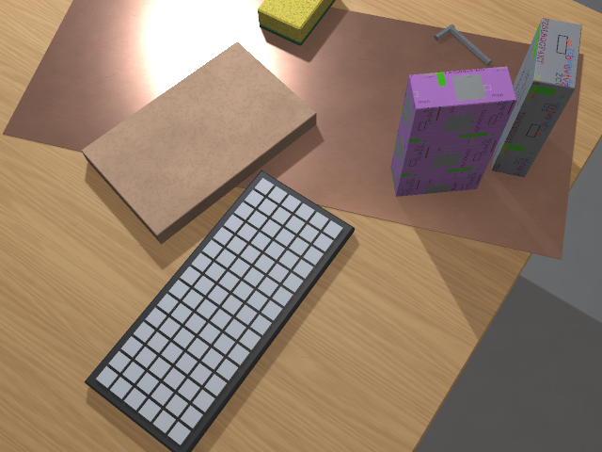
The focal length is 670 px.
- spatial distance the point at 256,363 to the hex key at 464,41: 19 in.
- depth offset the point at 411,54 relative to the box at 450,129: 8 in.
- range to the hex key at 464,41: 34 in.
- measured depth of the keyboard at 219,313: 28 in.
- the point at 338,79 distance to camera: 33 in.
